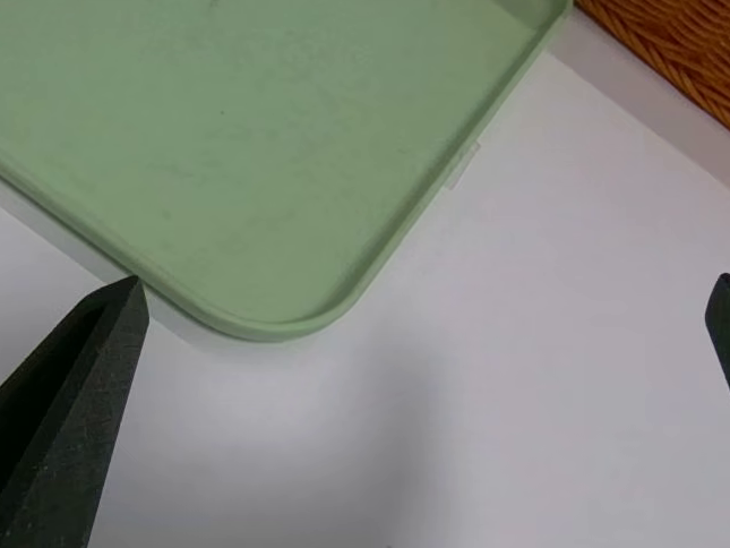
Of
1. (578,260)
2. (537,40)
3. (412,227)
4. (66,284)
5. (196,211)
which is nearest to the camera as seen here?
(66,284)

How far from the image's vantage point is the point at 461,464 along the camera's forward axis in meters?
0.217

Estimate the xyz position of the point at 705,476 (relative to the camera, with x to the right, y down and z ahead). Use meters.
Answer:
(0.118, 0.070, 0.249)

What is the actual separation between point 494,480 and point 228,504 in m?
0.081

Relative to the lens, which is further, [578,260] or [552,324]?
[578,260]

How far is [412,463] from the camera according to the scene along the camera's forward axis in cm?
21.2

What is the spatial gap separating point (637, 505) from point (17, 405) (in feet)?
0.672

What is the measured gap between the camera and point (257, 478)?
0.193 m

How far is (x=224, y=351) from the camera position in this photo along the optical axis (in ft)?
0.687

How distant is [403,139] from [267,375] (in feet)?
0.367

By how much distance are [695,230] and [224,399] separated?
0.728 ft

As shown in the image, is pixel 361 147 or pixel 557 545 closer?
pixel 557 545

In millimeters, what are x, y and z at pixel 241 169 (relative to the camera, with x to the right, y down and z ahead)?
(-40, -34, 243)

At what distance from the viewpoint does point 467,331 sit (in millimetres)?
245

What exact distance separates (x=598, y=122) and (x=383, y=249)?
145 mm

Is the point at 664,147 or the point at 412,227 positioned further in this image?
the point at 664,147

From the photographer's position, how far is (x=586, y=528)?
0.726ft

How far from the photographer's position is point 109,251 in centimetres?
20.9

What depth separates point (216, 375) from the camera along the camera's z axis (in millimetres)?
204

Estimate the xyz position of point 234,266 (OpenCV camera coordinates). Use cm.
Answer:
(-3.9, -0.2, 22.2)

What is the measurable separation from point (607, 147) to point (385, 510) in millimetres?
200

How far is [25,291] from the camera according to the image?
19.7 cm

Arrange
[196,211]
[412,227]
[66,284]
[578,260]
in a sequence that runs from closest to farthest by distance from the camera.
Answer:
[66,284] → [196,211] → [412,227] → [578,260]
